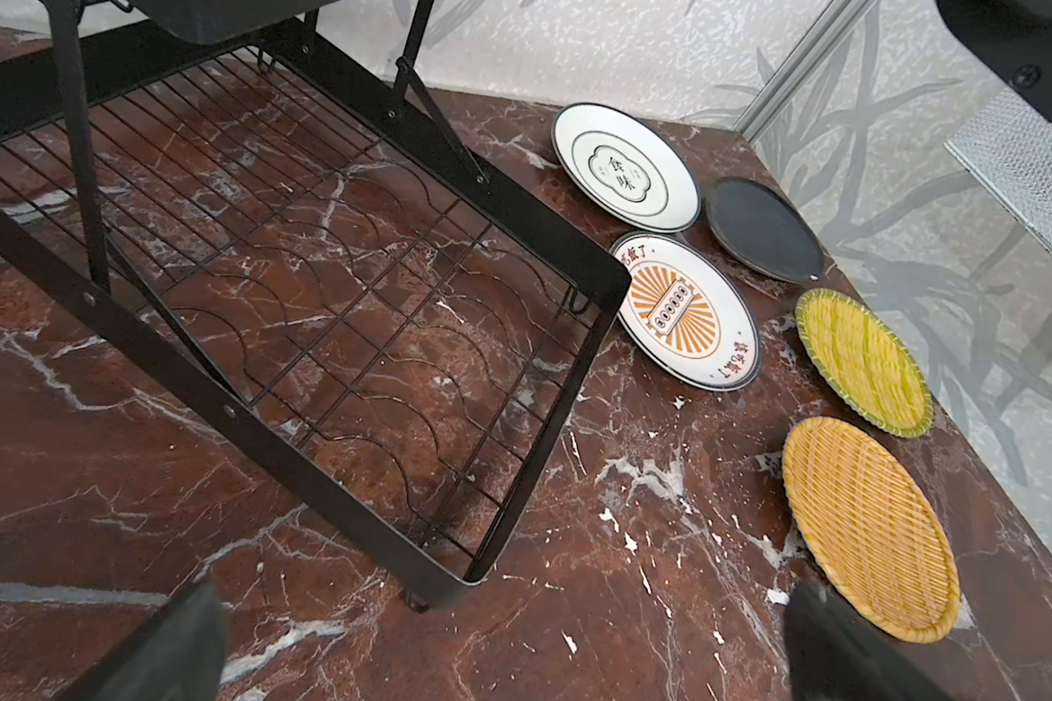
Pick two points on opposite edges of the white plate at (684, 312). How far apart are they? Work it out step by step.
Real size ≈ 18.0 cm
Edge pixels: (611, 249), (753, 376)
Apparent size = √((753 − 611)² + (376 − 249)²) = 191 px
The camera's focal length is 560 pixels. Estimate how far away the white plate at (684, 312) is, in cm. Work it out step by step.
Distance from the camera = focal length × real size / apparent size = 560 × 18.0 / 191 = 52.8 cm
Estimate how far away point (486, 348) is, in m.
0.459
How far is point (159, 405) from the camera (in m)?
0.336
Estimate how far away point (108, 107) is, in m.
0.446
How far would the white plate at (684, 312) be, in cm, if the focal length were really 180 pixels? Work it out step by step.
Distance from the camera = focal length × real size / apparent size = 180 × 18.0 / 191 = 17.0 cm
